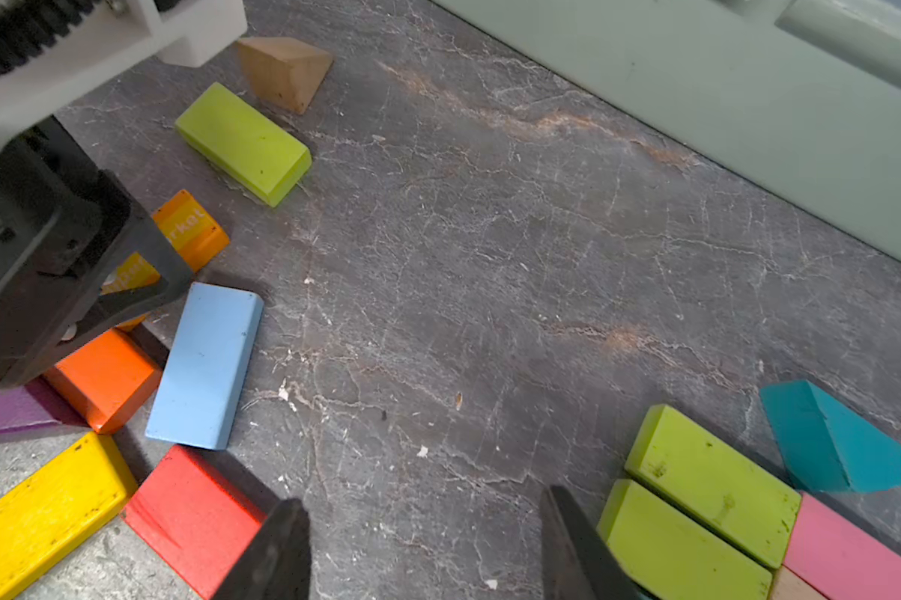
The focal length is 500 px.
Q: lateral/vertical alignment correction for the lime green bar at (225, 129)
Answer in a sentence.
A: Relative to where the gripper currently aims, the lime green bar at (225, 129) lies 96 mm left and 30 mm up.
Q: I'm trying to aim at the pink bar at (894, 599) — tell me the sideways and up/down shift. Answer in a sentence.
A: The sideways and vertical offset from the gripper's axis to the pink bar at (894, 599) is 178 mm right and 107 mm down.
Q: how far forward must the claw go to be level with the lime green bar at (225, 129)
Answer in a sentence.
A: For the fingertips to be even with the lime green bar at (225, 129), the arm must advance 178 mm.
Q: Based on this wrist cam shot, is the purple prism left of where the TCP is now?
A: yes
Q: How far ahead of your fingertips is the purple prism, counting only the way the gripper faces? Answer in a sentence.
A: To be level with the purple prism, the gripper must still advance 77 mm.
